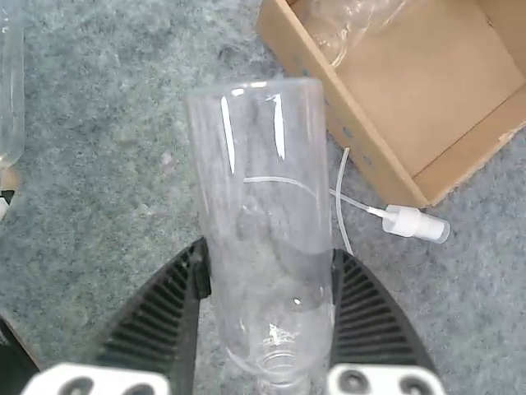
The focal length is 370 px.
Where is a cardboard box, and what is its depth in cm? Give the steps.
Position in the image: (424, 100)
Edge pixels: (391, 24), (391, 203)
Size in pixels = 203 - 24 = 179 px
True size ≈ 13.9 cm
Distance = focal length * true size / size in pixels = 370 * 13.9 / 179 = 28.7 cm
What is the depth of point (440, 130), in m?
0.287
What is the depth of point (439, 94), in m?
0.288
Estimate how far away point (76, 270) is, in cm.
24.4
